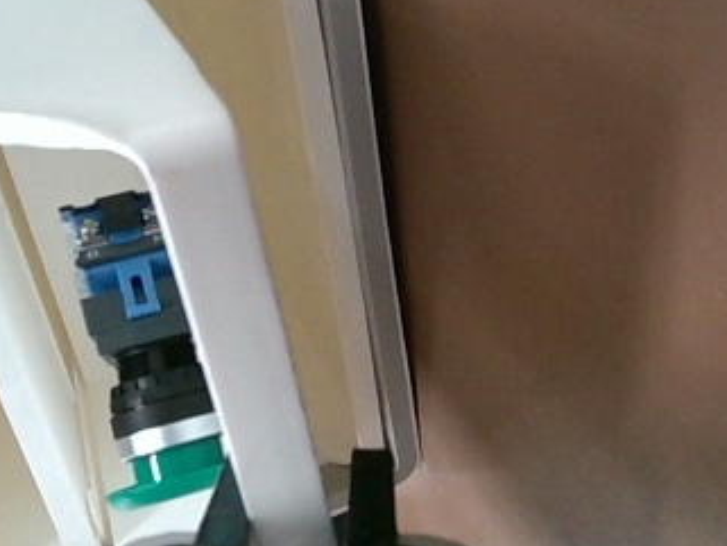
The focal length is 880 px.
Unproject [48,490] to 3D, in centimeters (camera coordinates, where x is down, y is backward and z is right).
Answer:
(8.6, -35.7, -12.6)

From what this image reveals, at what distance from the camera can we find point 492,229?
0.27 meters

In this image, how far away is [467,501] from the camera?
1.204 ft

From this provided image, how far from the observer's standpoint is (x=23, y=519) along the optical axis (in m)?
0.39

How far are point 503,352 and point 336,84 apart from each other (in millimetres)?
111

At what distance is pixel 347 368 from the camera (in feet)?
1.27

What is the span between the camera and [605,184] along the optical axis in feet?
0.66

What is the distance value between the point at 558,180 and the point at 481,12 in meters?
0.05

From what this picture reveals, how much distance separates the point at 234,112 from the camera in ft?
1.08

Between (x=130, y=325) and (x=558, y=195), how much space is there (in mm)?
117

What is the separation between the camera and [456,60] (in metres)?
0.26

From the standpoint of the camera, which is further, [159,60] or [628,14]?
[628,14]

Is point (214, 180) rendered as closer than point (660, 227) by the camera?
Yes

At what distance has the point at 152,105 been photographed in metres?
0.12

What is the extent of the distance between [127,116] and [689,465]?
0.15 metres

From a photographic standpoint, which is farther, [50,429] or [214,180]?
[50,429]

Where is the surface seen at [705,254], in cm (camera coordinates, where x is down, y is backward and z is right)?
(-0.4, -17.5, 6.8)

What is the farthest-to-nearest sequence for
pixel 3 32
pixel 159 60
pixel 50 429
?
pixel 50 429 → pixel 3 32 → pixel 159 60

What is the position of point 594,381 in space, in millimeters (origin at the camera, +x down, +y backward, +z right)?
(28, -234, 61)

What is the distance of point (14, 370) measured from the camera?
12.67 inches

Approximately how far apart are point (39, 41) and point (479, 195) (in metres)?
0.15

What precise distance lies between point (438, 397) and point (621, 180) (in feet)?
0.61

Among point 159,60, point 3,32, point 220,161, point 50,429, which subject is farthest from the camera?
point 50,429
